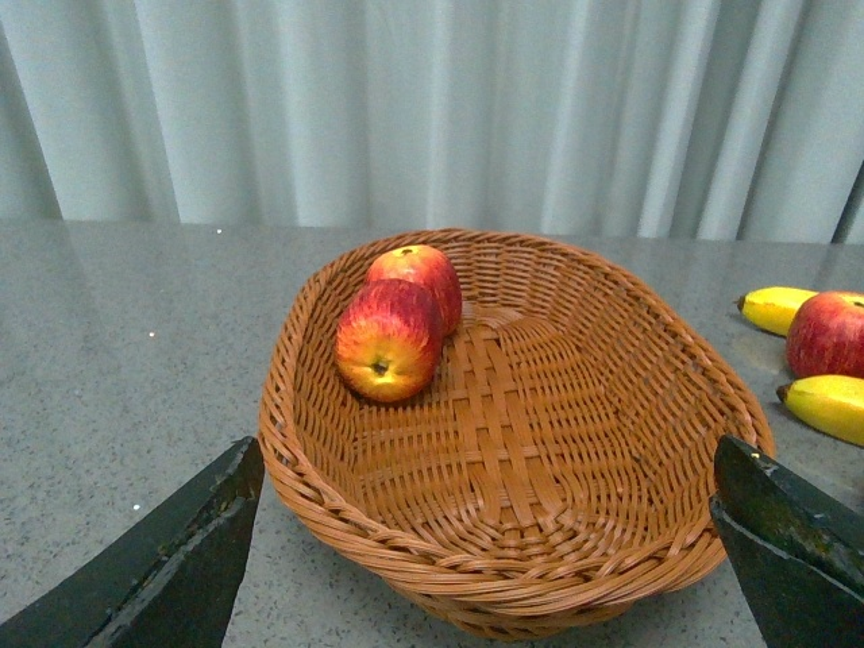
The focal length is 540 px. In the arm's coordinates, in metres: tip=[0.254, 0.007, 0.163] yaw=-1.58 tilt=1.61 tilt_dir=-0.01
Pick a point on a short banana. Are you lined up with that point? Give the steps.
Short banana: at (826, 401)
Spot straight below the gripper: below the picture
Offset right in the picture ≈ 0.238 m
Offset up in the picture ≈ 0.192 m
Picture right, in the arm's axes = (cos(yaw), sin(yaw)) = (cos(-1.58), sin(-1.58)) = (-0.009, -1.000)
Picture up, in the arm's axes = (-sin(yaw), cos(yaw)) = (1.000, -0.009)
Move = offset right · picture right + offset up · picture up = 0.238 · (-0.009, -1.000) + 0.192 · (1.000, -0.009) = (0.190, -0.240) m
New position = tip + move = (0.254, 0.007) + (0.190, -0.240) = (0.444, -0.233) m
Distance to move = √(0.190² + (-0.240)²) = 0.306 m
Lined up (within 0.02 m)? 0.306 ≥ 0.02, so no
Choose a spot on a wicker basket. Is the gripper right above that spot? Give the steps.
Wicker basket: at (527, 498)
Spot straight below the gripper: below the picture
Offset right in the picture ≈ 0.042 m
Offset up in the picture ≈ 0.120 m
Picture right, in the arm's axes = (cos(yaw), sin(yaw)) = (cos(-1.58), sin(-1.58)) = (-0.009, -1.000)
Picture up, in the arm's axes = (-sin(yaw), cos(yaw)) = (1.000, -0.009)
Move = offset right · picture right + offset up · picture up = 0.042 · (-0.009, -1.000) + 0.120 · (1.000, -0.009) = (0.120, -0.043) m
New position = tip + move = (0.254, 0.007) + (0.120, -0.043) = (0.374, -0.036) m
Distance to move = √(0.120² + (-0.043)²) = 0.127 m
Lined up (within 0.02 m)? 0.127 ≥ 0.02, so no
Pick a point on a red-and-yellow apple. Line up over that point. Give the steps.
Red-and-yellow apple: at (392, 327)
Spot straight below the gripper: below the picture
Offset right in the picture ≈ -0.030 m
Offset up in the picture ≈ 0.190 m
Picture right, in the arm's axes = (cos(yaw), sin(yaw)) = (cos(-1.58), sin(-1.58)) = (-0.009, -1.000)
Picture up, in the arm's axes = (-sin(yaw), cos(yaw)) = (1.000, -0.009)
Move = offset right · picture right + offset up · picture up = -0.030 · (-0.009, -1.000) + 0.190 · (1.000, -0.009) = (0.190, 0.028) m
New position = tip + move = (0.254, 0.007) + (0.190, 0.028) = (0.444, 0.035) m
Distance to move = √(0.190² + 0.028²) = 0.192 m
Lined up to begin with (within 0.02 m)? 0.192 ≥ 0.02, so no
